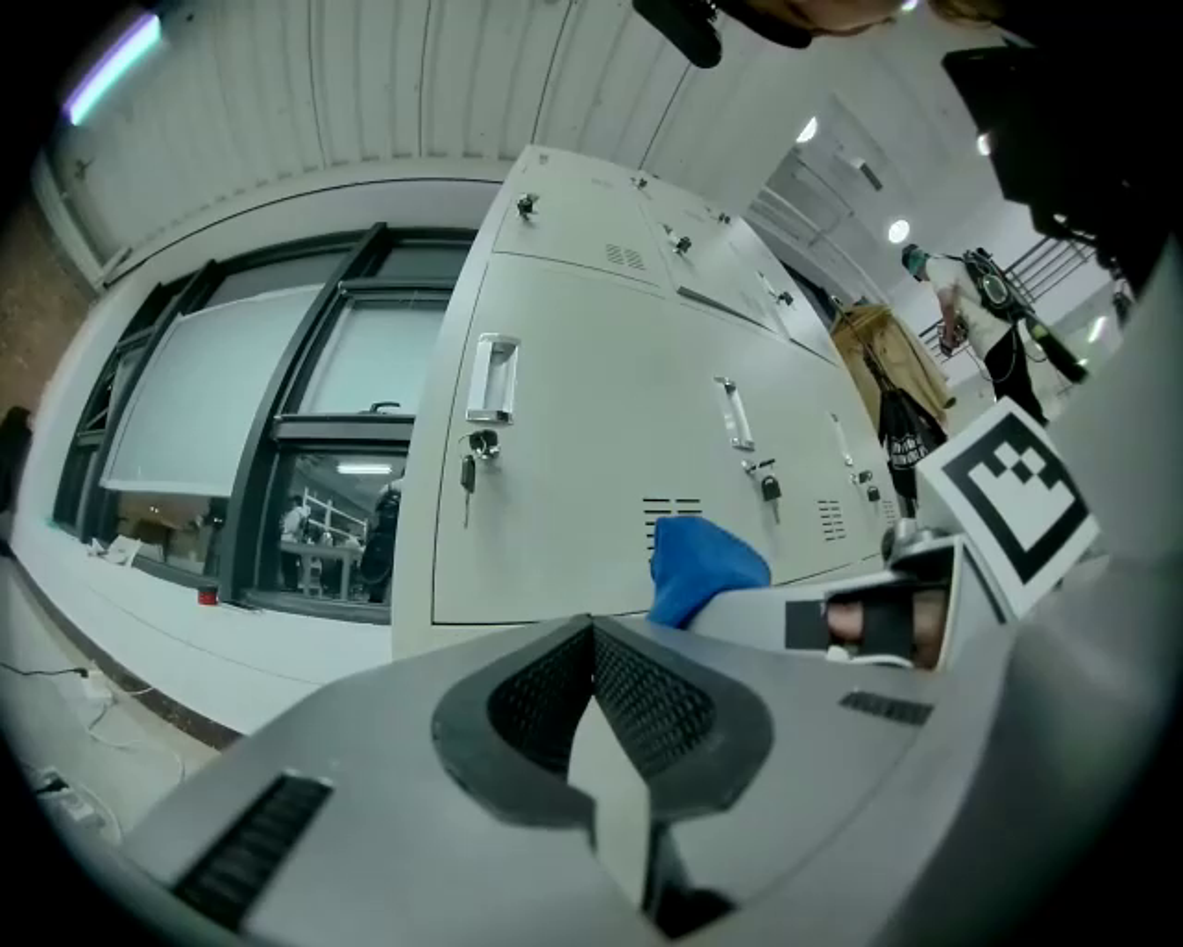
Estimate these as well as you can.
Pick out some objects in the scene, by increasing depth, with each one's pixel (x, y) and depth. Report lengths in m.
- white metal locker cabinet: [616, 428], 0.275 m
- white metal locker cabinet: [710, 272], 0.472 m
- white metal locker cabinet: [799, 319], 0.562 m
- white window blind: [378, 350], 1.034 m

